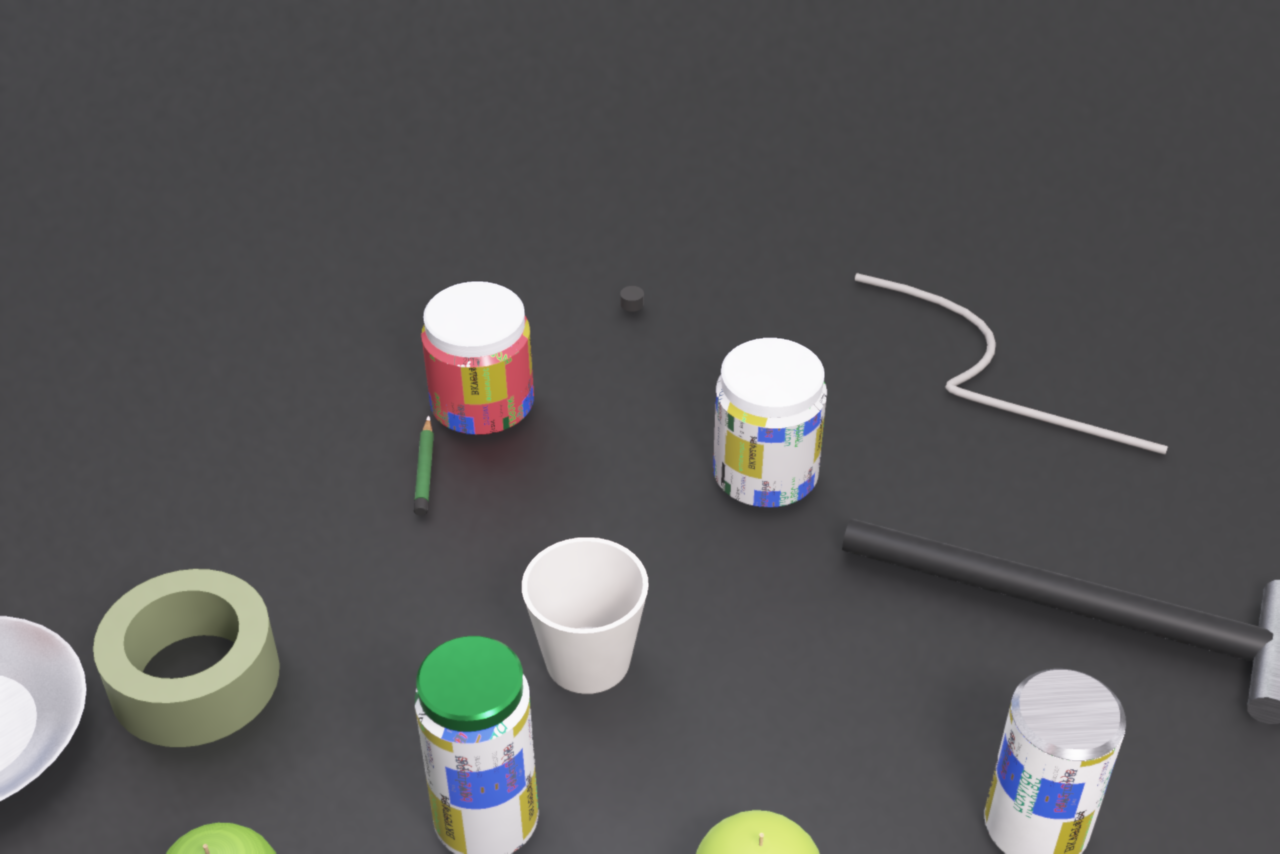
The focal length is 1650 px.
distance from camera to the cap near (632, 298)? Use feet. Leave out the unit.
4.7

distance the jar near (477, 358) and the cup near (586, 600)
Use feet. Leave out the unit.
0.7

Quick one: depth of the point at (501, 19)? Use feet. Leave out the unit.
5.9

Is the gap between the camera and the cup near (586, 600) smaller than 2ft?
no

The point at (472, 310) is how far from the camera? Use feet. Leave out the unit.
4.2

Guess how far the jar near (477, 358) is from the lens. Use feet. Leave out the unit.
4.1

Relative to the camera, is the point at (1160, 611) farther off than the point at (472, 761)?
yes

